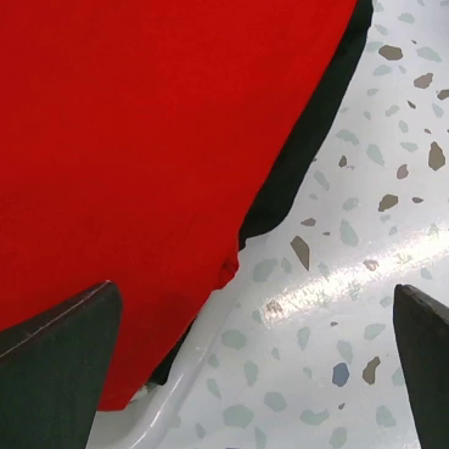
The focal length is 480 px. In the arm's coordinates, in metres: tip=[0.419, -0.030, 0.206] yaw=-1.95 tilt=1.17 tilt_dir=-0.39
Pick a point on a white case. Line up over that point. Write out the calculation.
White case: at (146, 441)
Spot straight below the gripper: (256, 340)
Error right in the picture ≈ -0.050 m
Error up in the picture ≈ -0.053 m
Picture right, in the arm's axes = (cos(yaw), sin(yaw)) = (cos(-1.95), sin(-1.95)) = (-0.370, -0.929)
Picture up, in the arm's axes = (-sin(yaw), cos(yaw)) = (0.929, -0.370)
Move = error right * picture right + error up * picture up = -0.050 * (-0.370, -0.929) + (-0.053) * (0.929, -0.370) = (-0.031, 0.066) m
New position = tip + move = (0.419, -0.030) + (-0.031, 0.066) = (0.388, 0.036) m
Length of the move = sqrt((-0.031)^2 + 0.066^2) = 0.073 m
Lined up before moving (within 0.02 m)? 0.073 >= 0.02, so no
